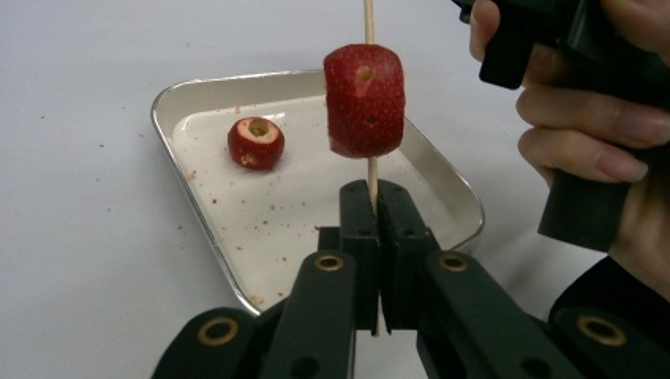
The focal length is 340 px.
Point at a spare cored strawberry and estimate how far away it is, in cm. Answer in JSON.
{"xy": [256, 142], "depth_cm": 17.4}
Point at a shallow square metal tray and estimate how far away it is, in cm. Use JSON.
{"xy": [441, 174], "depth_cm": 21.8}
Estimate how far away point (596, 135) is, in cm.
11.9
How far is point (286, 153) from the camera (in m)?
0.200
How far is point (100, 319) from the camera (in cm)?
12.3
